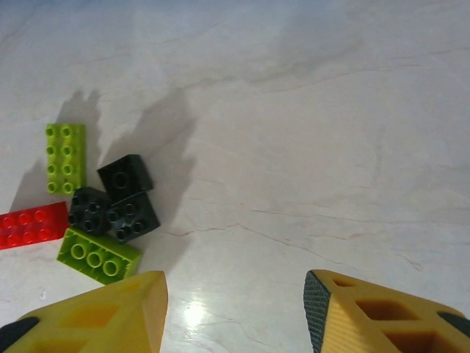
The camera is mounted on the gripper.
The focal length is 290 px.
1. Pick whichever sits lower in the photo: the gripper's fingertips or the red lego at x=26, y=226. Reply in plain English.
The gripper's fingertips are lower in the photo.
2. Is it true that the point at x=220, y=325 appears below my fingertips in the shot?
Yes.
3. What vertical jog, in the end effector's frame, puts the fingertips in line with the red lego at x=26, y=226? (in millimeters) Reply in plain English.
In the tool frame, the vertical correction needed to align with the red lego at x=26, y=226 is 77 millimeters down.
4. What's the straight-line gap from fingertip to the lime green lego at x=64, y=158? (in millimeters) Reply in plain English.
The distance from the fingertips to the lime green lego at x=64, y=158 is 223 millimeters.
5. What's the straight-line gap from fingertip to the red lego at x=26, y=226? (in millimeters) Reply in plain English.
The distance from the fingertips to the red lego at x=26, y=226 is 239 millimeters.
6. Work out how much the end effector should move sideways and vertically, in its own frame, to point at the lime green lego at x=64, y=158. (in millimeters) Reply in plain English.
The sideways and vertical offset from the gripper's axis to the lime green lego at x=64, y=158 is 148 millimeters to the left and 24 millimeters down.
